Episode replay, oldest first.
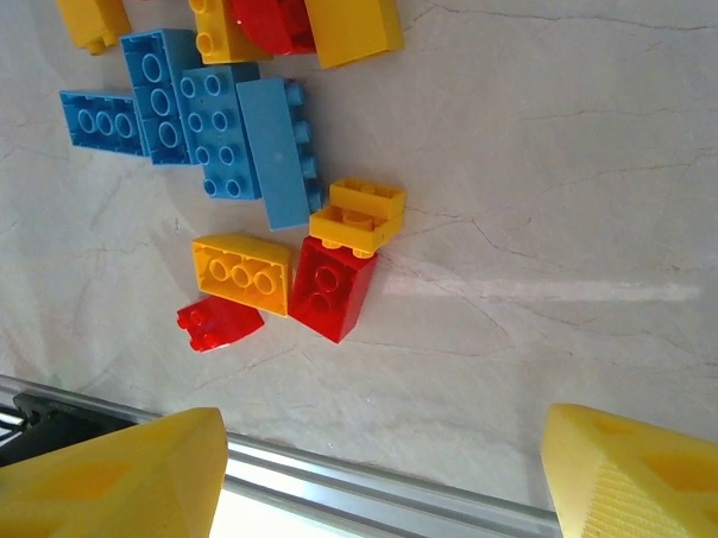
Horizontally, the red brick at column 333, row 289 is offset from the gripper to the left.
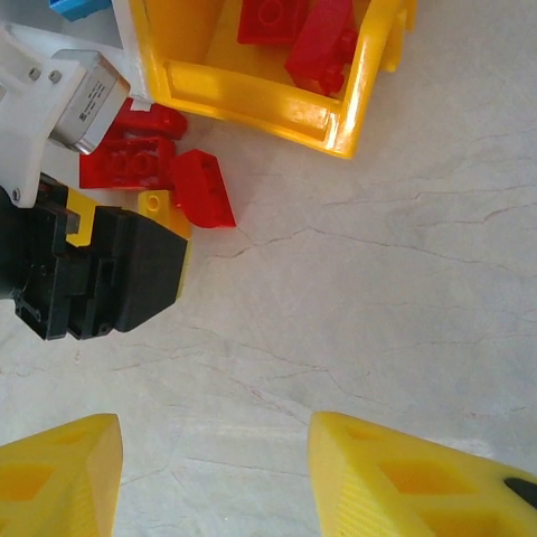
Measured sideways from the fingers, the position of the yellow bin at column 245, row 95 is 0.02 m right.
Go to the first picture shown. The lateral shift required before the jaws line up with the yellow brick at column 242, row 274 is 0.07 m left.
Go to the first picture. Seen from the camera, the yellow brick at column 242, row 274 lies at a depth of 0.26 m.
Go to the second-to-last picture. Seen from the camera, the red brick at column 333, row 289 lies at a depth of 0.23 m.
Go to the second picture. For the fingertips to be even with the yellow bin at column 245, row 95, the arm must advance 0.17 m.
